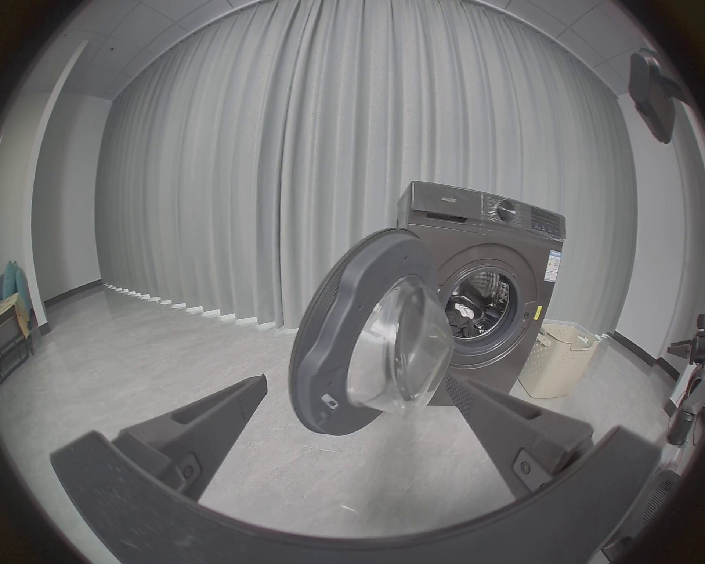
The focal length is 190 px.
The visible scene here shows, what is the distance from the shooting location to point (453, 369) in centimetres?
63.2

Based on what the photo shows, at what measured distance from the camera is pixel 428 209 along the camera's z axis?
19.29 inches

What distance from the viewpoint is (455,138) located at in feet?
2.681

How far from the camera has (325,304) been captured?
244 mm

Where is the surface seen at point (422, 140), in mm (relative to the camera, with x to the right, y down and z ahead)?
(382, -768, 851)

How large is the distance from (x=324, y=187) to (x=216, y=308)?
124.5cm

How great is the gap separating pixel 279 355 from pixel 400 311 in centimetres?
92.0

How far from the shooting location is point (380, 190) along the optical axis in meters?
0.966

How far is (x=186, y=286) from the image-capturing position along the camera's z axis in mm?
1271

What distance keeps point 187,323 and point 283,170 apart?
1.299m

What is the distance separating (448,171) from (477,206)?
0.598 meters

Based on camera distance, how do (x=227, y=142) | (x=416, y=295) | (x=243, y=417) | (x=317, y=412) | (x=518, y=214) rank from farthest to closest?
(x=227, y=142), (x=518, y=214), (x=416, y=295), (x=317, y=412), (x=243, y=417)

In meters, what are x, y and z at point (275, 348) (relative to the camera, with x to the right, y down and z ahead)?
(-0.453, 0.397, 1.053)

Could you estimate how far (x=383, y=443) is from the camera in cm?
54.5

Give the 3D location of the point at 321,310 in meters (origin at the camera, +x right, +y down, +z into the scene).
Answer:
(-0.039, 0.037, 0.241)

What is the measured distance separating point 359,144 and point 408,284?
0.940 metres

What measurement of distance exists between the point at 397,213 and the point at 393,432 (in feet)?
3.330

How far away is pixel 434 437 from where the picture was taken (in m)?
0.557

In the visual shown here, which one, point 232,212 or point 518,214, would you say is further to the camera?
point 232,212

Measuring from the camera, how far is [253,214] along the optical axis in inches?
40.85

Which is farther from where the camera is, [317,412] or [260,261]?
[260,261]

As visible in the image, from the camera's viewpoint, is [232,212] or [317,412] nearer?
[317,412]

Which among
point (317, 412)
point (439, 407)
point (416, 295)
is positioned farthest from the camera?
point (439, 407)
